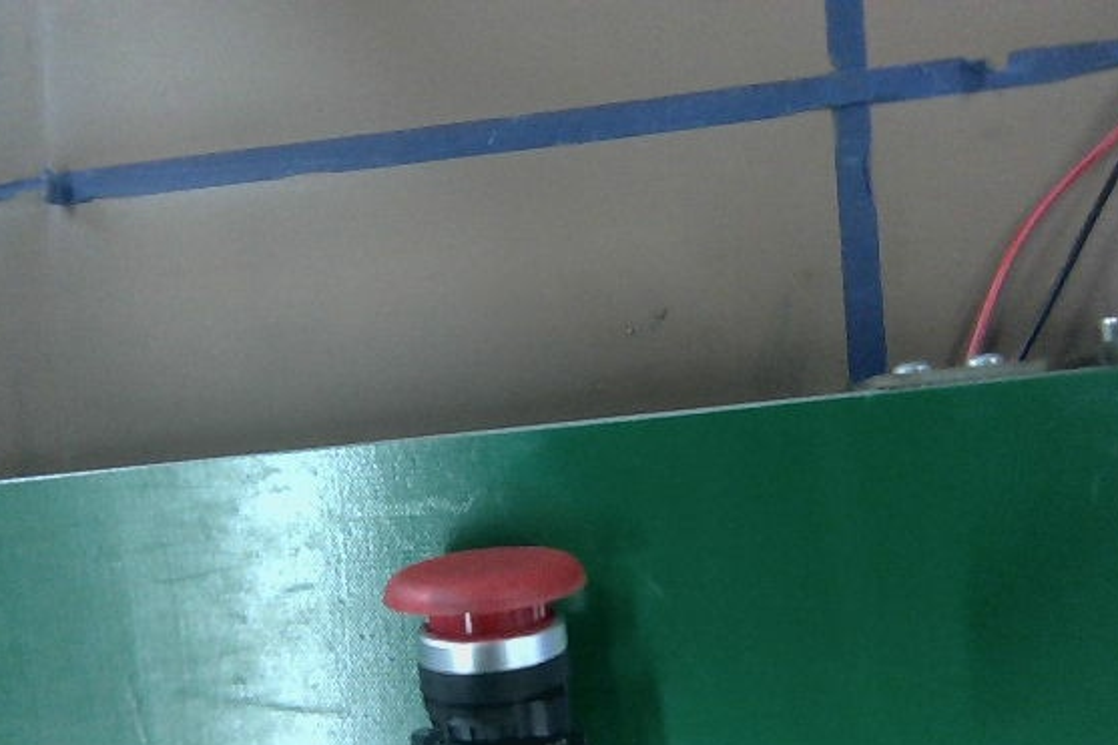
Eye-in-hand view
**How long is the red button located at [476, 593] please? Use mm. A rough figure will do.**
40 mm

